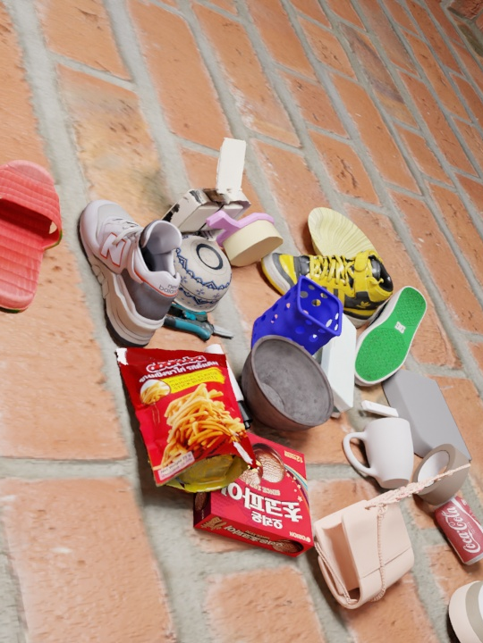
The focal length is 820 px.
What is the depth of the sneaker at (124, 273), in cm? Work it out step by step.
Edge pixels: (97, 199), (146, 345)
Real span across the view ~ 20.0 cm
Apparent span = sqrt((146 - 97)**2 + (345 - 199)**2) = 154 px
Distance = focal length * real span / apparent span = 820 * 20.0 / 154 = 106.5 cm
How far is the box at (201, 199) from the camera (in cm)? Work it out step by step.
Edge pixels: (245, 142), (178, 228)
Real span across the view ~ 16.2 cm
Apparent span = sqrt((245 - 178)**2 + (228 - 142)**2) = 109 px
Distance = focal length * real span / apparent span = 820 * 16.2 / 109 = 121.9 cm
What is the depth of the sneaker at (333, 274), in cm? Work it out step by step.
Edge pixels: (270, 286), (393, 284)
Real span across the view ~ 20.5 cm
Apparent span = sqrt((393 - 270)**2 + (286 - 284)**2) = 123 px
Distance = focal length * real span / apparent span = 820 * 20.5 / 123 = 136.7 cm
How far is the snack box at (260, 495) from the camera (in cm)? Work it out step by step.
Edge pixels: (253, 433), (253, 545)
Real span across the view ~ 13.9 cm
Apparent span = 545 - 433 = 112 px
Distance = focal length * real span / apparent span = 820 * 13.9 / 112 = 101.8 cm
